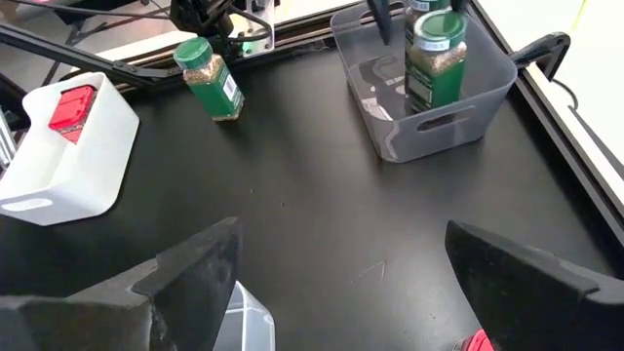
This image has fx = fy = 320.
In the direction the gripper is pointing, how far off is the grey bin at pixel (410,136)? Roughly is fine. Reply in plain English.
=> Counting only the direction the gripper points, the grey bin at pixel (410,136) is ahead of the jaw tips by 21 cm.
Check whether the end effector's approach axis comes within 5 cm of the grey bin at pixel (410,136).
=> No.
